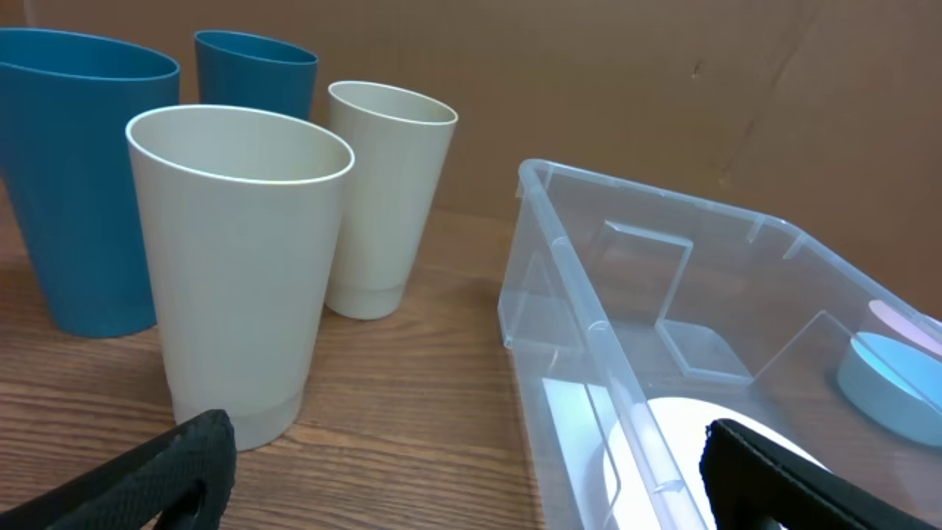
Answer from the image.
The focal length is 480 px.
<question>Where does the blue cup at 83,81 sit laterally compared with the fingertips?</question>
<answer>Left: 0.182 m</answer>
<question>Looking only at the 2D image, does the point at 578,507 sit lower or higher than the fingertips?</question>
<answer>Lower</answer>
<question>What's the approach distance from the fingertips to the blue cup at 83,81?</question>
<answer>0.165 m</answer>
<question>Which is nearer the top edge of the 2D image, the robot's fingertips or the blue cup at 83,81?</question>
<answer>The blue cup at 83,81</answer>
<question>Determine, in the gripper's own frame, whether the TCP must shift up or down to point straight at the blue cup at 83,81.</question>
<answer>Up</answer>
